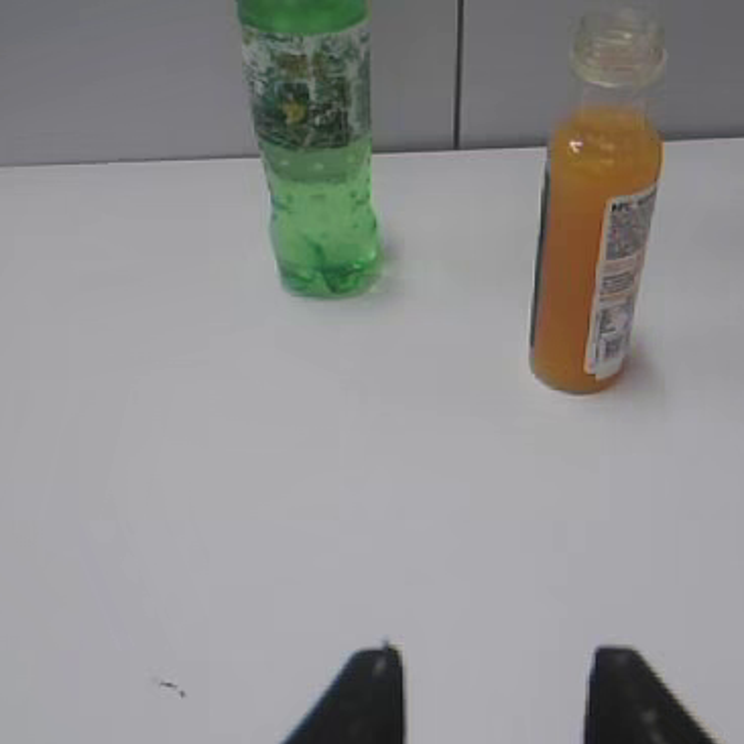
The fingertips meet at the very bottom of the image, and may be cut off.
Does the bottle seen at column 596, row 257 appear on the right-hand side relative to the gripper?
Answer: Yes.
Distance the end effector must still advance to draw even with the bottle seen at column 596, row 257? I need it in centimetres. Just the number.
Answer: 35.9
